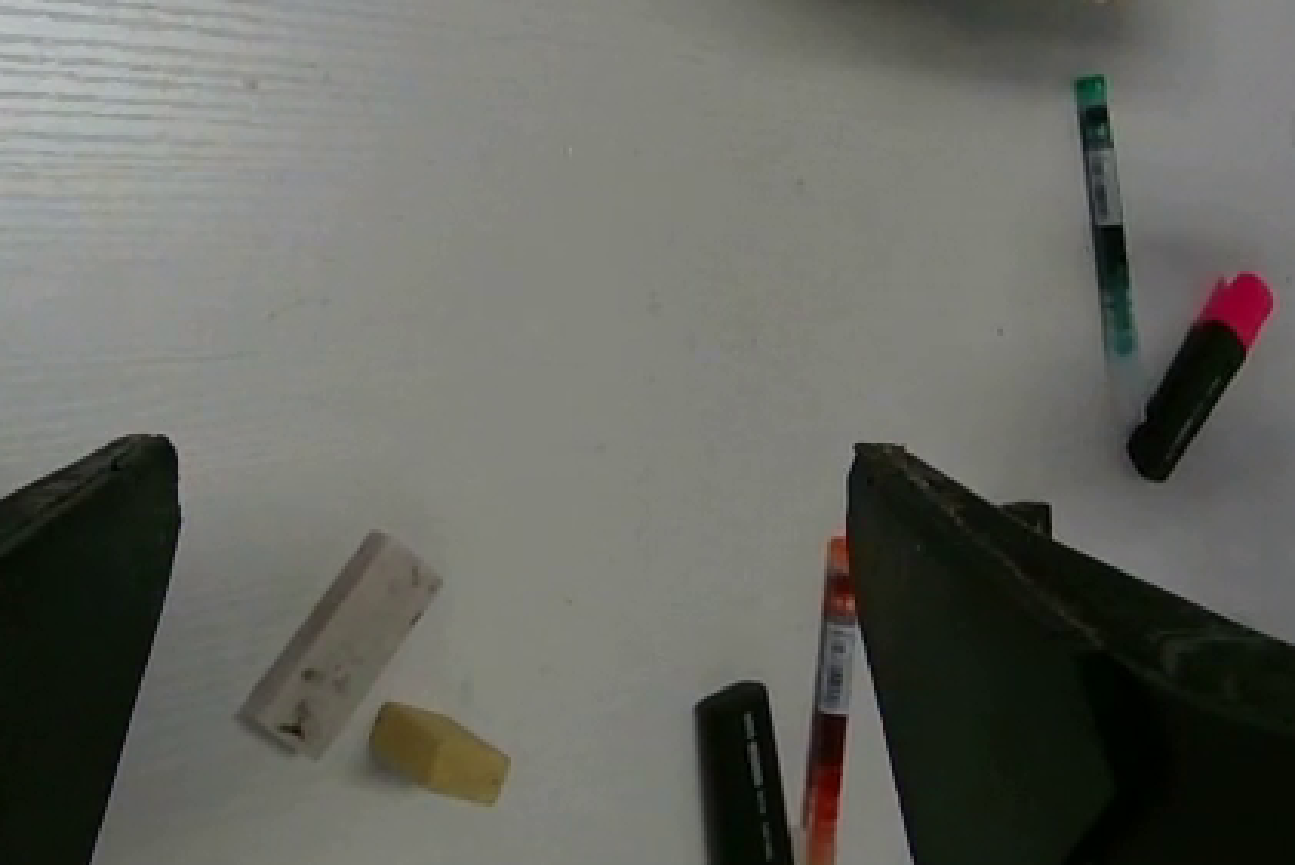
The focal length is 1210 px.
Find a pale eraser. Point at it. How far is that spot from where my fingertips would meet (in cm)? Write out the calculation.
Where the fingertips would meet: at (505, 468), depth ≈ 14.9 cm
Pale eraser: at (358, 626), depth ≈ 30.1 cm
Forward = object depth - fingertip depth = 30.1 - 14.9 = 15.2 cm
Right of the fingertips ≈ -4.2 cm
Down from the fingertips ≈ 5.7 cm
Distance = √(forward² + right² + down²) = √(15.2² + (-4.2)² + 5.7²) = 16.8 cm
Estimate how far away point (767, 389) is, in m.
0.384
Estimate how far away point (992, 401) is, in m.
0.449
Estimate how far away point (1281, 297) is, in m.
0.566
